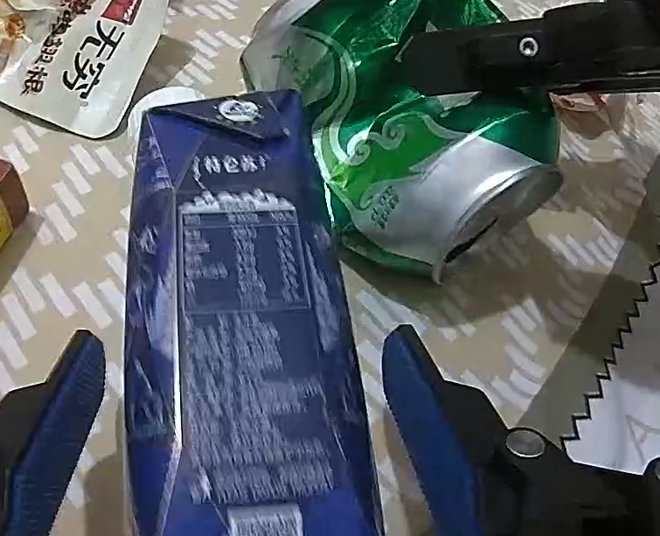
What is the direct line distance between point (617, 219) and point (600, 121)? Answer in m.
Around 0.069m
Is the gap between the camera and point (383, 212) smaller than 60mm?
No
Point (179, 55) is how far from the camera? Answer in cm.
Around 21.3cm
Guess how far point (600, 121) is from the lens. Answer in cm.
Around 25.9cm
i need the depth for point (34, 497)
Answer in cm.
Around 6.8cm
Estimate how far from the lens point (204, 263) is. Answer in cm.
Around 10.6cm
